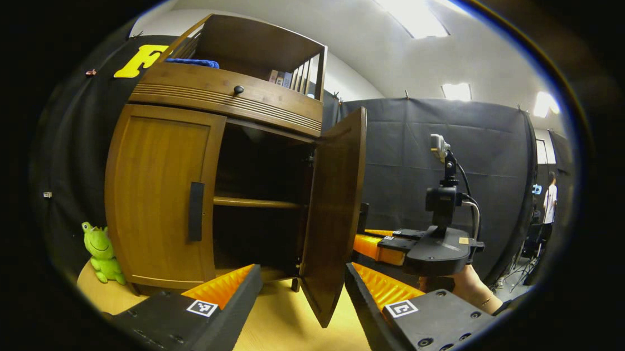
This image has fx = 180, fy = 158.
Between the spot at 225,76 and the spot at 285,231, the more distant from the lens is the spot at 285,231.
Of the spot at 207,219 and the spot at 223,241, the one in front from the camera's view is the spot at 207,219.
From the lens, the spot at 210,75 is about 35.6cm away.
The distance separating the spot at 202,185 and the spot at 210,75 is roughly 34.4cm.
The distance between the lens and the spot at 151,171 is 29.4cm.
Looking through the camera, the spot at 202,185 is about 37.2cm away.
